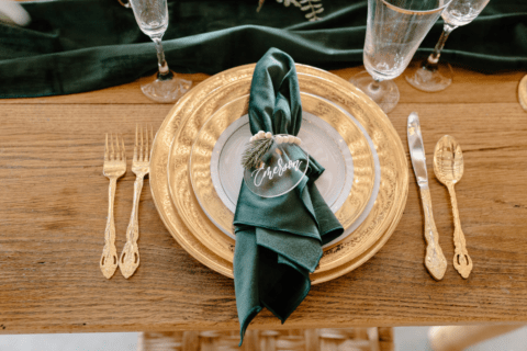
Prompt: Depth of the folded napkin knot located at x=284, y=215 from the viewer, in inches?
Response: roughly 18.2 in

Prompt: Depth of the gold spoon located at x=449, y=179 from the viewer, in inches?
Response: roughly 22.3 in

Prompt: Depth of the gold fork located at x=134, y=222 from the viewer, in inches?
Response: roughly 20.2 in

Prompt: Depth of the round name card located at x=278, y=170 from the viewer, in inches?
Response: roughly 19.4 in

